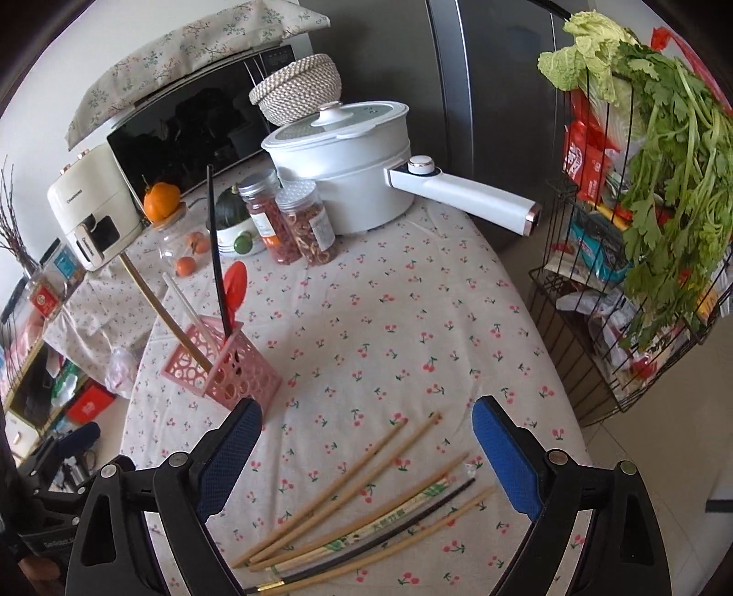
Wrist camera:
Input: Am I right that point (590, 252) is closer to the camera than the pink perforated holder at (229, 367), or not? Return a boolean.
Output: false
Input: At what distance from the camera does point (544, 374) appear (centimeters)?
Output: approximately 24.5 cm
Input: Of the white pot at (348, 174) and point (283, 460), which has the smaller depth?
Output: point (283, 460)
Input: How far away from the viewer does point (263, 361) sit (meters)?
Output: approximately 0.277 m
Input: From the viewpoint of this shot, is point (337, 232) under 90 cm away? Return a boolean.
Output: true
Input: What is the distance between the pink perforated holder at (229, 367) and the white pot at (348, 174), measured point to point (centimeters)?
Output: approximately 28.0 cm
